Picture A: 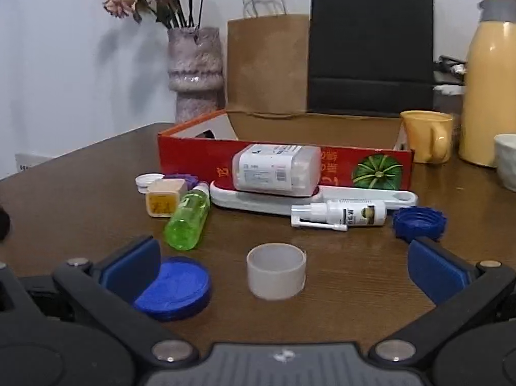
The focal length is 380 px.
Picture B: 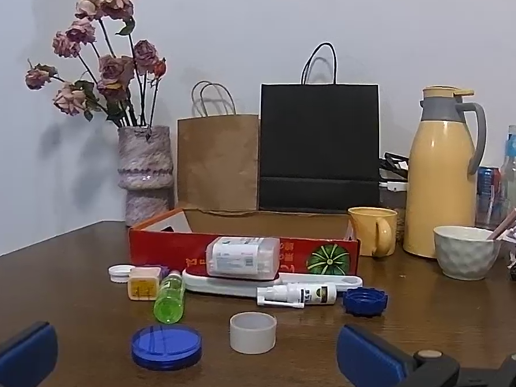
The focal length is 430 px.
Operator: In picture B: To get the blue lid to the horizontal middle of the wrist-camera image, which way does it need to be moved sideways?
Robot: right
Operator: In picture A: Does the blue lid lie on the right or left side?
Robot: left
